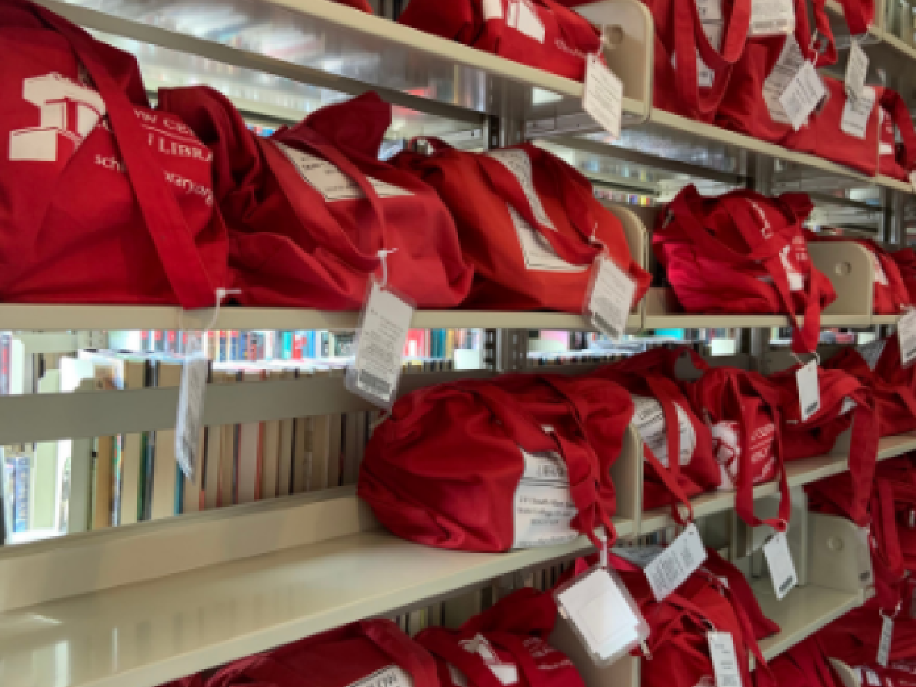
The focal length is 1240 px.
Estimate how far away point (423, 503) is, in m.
1.438
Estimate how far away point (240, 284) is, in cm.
115.9
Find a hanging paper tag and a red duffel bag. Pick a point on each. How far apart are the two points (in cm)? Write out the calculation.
Hanging paper tag: pixel (191, 405), depth ≈ 110.6 cm
Red duffel bag: pixel (325, 209), depth ≈ 119.1 cm
Difference in the image plane ≈ 21.5 cm
Depth difference = 119.1 − 110.6 = 8.5 cm
Total distance = √(difference in the image plane² + depth difference²) = √(21.5² + 8.5²) = 23.1 cm
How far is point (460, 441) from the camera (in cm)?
139.4
